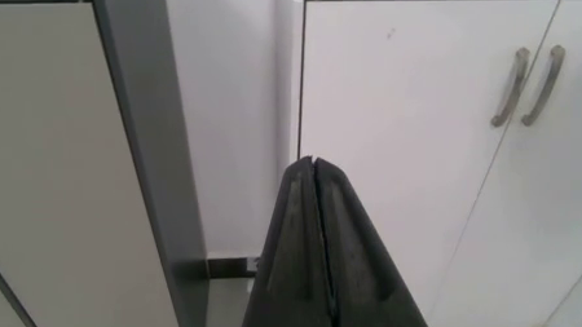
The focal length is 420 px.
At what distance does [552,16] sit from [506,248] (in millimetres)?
302

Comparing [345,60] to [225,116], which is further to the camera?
[225,116]

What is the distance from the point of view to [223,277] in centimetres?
88.9

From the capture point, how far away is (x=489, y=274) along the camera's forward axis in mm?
568

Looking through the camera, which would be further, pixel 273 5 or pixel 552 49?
pixel 273 5

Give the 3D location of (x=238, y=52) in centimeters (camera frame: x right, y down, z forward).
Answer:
(-7.2, -15.0, 58.1)

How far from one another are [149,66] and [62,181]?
0.147 m

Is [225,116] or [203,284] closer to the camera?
[225,116]

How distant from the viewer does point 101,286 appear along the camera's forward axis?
20.56 inches

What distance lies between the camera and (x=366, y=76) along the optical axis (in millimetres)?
362

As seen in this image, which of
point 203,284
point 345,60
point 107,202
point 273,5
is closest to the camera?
point 345,60

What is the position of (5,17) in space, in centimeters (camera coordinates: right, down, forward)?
(-21.4, -11.0, 31.6)

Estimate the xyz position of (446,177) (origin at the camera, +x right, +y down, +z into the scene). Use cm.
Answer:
(16.3, 1.5, 44.6)

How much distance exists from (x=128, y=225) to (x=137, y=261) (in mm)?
63

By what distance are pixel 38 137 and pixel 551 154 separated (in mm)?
502

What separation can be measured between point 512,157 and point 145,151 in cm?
37.3

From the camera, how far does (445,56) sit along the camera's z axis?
357 millimetres

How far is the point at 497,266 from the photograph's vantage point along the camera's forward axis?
558mm

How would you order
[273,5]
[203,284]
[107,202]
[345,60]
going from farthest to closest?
1. [203,284]
2. [273,5]
3. [107,202]
4. [345,60]

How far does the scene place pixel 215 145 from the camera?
676 millimetres

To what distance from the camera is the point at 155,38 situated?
1.550ft

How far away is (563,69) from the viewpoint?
0.374m

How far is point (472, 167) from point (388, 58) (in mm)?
164
